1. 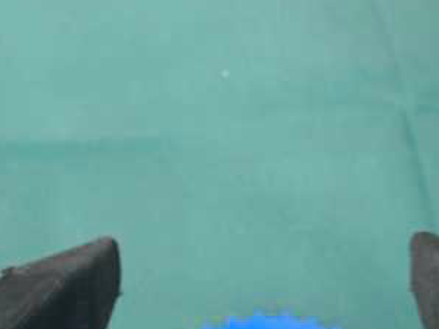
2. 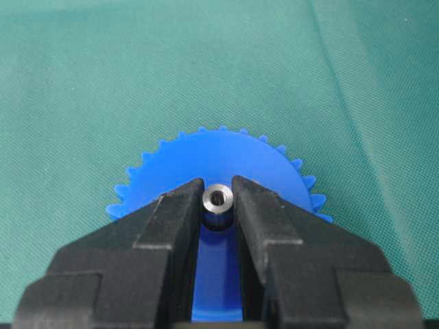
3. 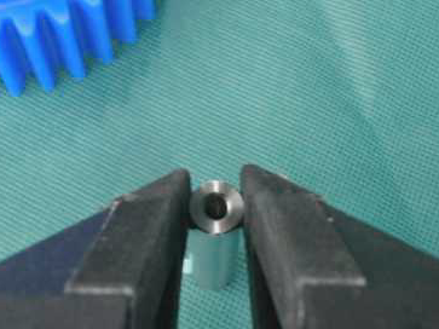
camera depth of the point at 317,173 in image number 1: 15.4 inches
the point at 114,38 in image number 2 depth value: 9.7 inches
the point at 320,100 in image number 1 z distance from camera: 16.3 inches
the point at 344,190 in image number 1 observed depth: 15.2 inches
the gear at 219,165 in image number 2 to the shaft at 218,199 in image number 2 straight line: 0.7 inches
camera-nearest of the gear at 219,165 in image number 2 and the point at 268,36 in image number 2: The gear at 219,165 in image number 2
